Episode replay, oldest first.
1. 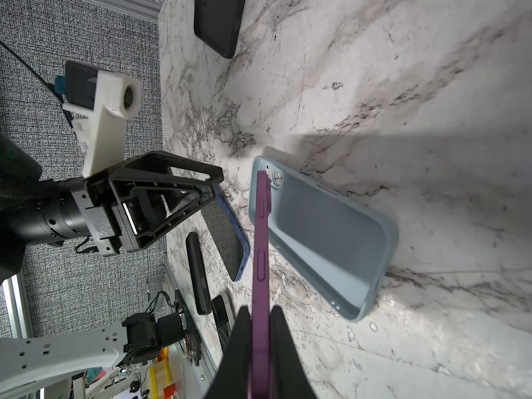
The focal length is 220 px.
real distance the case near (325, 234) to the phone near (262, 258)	3 in
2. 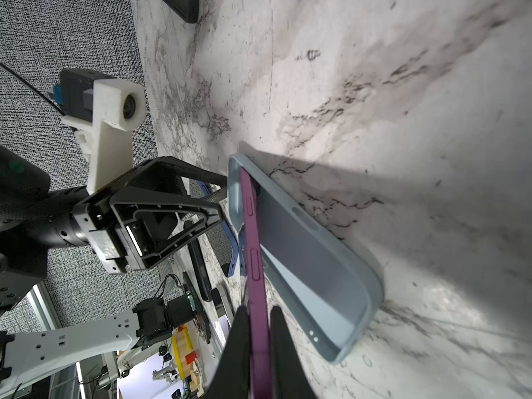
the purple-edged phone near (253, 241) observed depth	5 in
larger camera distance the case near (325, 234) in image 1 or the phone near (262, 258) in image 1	The case
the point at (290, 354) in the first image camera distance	3 in
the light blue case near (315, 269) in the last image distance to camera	6 in
